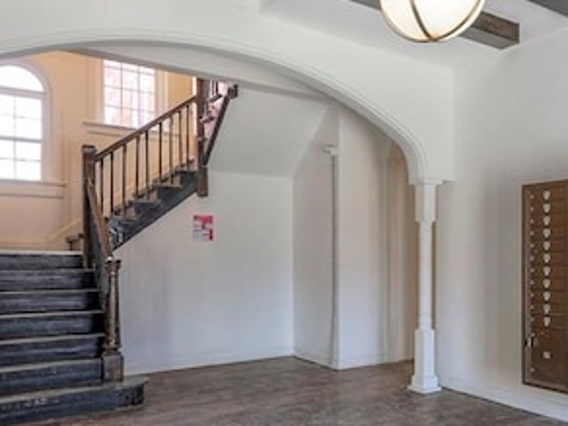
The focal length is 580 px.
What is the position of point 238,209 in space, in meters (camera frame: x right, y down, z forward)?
(-0.50, -0.03, 7.61)

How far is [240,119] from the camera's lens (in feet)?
22.6

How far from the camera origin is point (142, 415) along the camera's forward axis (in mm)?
5018

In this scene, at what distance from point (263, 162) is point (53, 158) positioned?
2821 mm

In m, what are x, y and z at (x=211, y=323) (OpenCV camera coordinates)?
(-0.82, 1.35, 7.31)

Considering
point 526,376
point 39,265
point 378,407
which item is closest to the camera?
point 526,376

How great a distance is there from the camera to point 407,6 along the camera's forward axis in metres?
2.33

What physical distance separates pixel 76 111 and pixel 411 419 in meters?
6.32

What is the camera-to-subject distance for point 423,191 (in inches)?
215

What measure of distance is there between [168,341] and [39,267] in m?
1.51

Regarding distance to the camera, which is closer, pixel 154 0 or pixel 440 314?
pixel 154 0

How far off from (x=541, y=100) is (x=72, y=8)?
3.38 m

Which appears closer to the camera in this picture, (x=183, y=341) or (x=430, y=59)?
(x=430, y=59)

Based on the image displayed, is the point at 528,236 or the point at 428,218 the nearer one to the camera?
the point at 528,236

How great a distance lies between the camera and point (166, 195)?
7.20 meters

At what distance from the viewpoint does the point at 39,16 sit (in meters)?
3.99

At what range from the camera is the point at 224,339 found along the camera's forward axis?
7.36 meters

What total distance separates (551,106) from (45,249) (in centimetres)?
651

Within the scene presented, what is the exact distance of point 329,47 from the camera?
191 inches

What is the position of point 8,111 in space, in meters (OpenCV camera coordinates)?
(-3.28, -1.21, 8.34)

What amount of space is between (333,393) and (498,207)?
2.32 metres

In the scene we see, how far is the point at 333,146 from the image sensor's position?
22.7 feet

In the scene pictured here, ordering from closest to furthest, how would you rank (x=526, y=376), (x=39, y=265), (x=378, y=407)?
(x=526, y=376)
(x=378, y=407)
(x=39, y=265)
